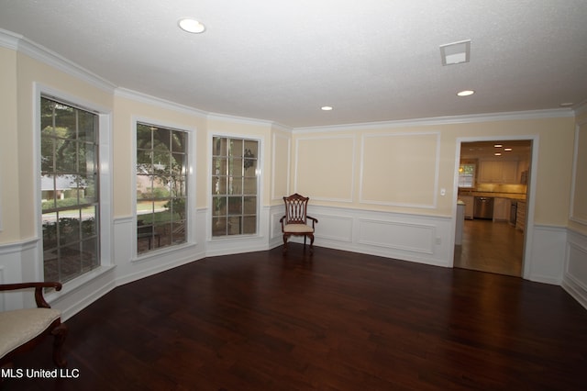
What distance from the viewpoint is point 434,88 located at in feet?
9.57

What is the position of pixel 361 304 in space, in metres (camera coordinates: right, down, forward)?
(0.78, 1.24, 3.01)

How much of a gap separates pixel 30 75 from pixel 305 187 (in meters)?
4.25

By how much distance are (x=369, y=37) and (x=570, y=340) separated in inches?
127

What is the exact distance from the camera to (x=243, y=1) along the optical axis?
1.58 m

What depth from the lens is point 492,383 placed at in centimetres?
188

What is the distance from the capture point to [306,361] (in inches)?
80.8

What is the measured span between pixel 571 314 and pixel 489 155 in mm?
7727

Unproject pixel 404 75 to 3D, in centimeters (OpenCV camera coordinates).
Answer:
(109, -117, 258)

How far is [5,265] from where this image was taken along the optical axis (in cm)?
206

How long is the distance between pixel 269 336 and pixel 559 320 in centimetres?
302

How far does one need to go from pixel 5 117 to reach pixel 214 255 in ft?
10.4

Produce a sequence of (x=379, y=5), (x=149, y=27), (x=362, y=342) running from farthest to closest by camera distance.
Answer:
(x=362, y=342), (x=149, y=27), (x=379, y=5)

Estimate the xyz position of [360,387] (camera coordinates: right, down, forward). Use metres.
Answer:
(0.46, 1.31, 1.80)

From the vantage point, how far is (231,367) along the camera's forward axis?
6.46 ft

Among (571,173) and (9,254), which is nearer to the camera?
(9,254)

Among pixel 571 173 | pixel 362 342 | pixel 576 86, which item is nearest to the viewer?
pixel 362 342

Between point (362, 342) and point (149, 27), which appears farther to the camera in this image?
point (362, 342)

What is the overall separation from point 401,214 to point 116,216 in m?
4.34

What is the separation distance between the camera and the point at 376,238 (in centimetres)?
487

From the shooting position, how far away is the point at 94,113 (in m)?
3.01

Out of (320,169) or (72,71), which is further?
(320,169)

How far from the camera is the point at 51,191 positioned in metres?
2.55
